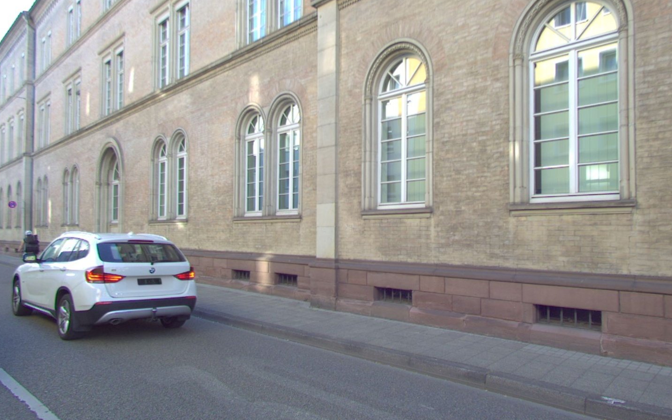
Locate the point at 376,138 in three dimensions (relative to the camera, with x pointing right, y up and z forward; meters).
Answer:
(0.73, 1.25, 8.43)

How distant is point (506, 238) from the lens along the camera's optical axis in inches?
252

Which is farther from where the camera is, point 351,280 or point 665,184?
point 351,280

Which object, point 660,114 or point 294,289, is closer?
point 660,114

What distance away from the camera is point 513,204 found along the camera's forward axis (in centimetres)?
624

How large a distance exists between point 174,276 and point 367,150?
3846 mm

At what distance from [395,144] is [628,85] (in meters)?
4.19

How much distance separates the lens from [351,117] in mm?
8710

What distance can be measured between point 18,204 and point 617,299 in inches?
1343

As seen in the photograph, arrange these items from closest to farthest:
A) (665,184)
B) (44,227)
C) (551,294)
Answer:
(665,184), (551,294), (44,227)

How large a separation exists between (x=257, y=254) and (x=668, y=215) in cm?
851

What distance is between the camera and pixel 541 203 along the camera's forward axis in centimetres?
598

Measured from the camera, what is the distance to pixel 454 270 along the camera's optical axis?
6967 mm

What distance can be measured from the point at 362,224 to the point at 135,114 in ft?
40.4

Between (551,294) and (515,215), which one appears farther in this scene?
(515,215)

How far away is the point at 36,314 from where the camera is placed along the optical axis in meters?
8.28

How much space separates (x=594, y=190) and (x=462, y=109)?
2.19m

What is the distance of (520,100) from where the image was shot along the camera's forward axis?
6329 mm

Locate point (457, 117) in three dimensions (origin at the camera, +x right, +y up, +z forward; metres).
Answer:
(1.85, 1.36, 7.01)

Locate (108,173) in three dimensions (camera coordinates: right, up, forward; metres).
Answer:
(-9.49, 1.47, 20.16)

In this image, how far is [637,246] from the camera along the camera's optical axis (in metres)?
5.22

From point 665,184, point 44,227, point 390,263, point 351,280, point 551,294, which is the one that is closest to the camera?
point 665,184

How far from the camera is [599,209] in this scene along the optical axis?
5490mm
